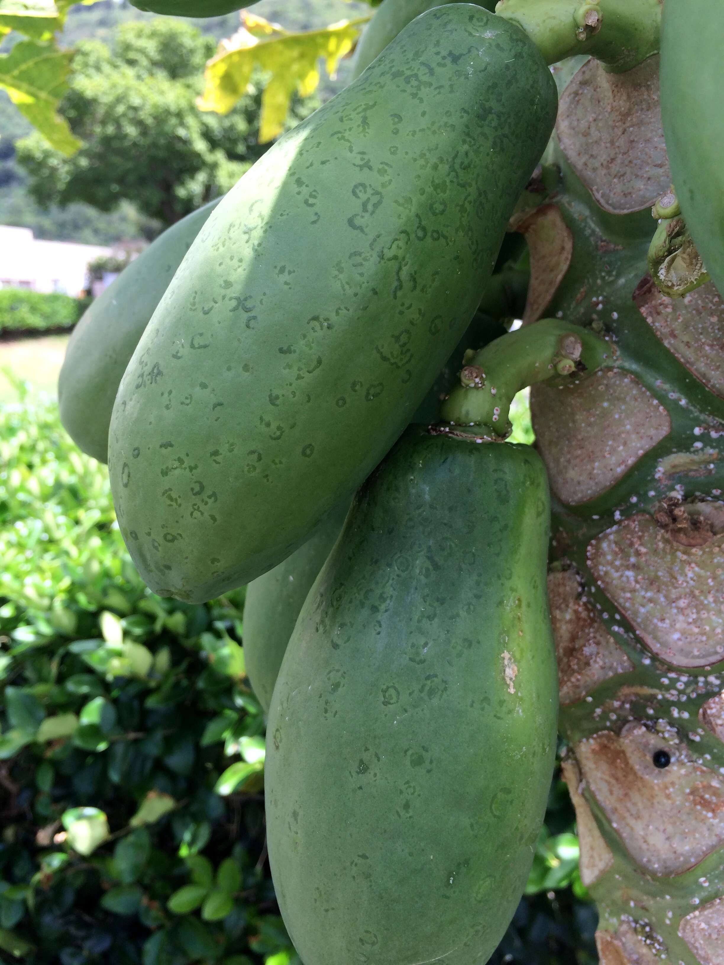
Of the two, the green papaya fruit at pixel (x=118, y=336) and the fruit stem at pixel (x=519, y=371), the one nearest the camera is the fruit stem.
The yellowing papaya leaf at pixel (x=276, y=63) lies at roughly 85.4 centimeters from the camera.
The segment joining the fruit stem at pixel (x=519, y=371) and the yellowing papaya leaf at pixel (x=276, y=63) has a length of 46.9 centimeters.
